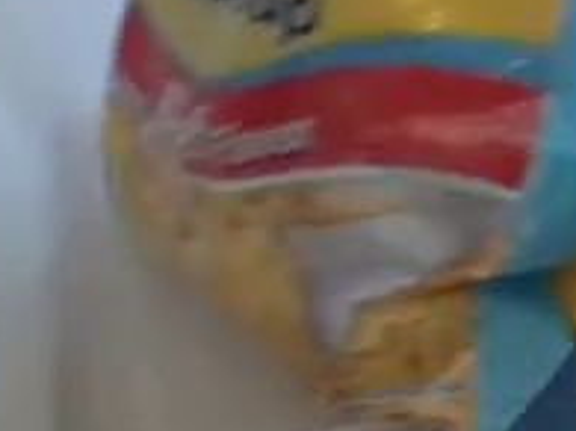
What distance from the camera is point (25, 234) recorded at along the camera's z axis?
0.836 ft

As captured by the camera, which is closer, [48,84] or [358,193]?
[358,193]

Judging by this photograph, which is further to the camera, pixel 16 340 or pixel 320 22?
pixel 16 340

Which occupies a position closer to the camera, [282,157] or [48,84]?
[282,157]

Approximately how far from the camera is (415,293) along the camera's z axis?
143 mm

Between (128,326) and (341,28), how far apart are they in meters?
0.12

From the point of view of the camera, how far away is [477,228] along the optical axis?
13.3 cm

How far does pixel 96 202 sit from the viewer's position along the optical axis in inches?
10.07

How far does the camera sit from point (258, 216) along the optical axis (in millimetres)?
157

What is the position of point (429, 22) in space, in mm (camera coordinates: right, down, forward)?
(20, -27, 135)

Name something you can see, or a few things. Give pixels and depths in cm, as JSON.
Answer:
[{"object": "upright packets", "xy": [465, 66], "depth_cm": 13.2}]

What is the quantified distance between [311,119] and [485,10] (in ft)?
0.10

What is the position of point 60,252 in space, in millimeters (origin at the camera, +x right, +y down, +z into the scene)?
(-52, 9, 251)

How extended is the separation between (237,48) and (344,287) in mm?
40

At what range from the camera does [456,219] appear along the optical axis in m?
0.14

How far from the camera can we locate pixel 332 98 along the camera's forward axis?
0.14 metres

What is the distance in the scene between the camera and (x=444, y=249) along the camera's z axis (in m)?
0.14
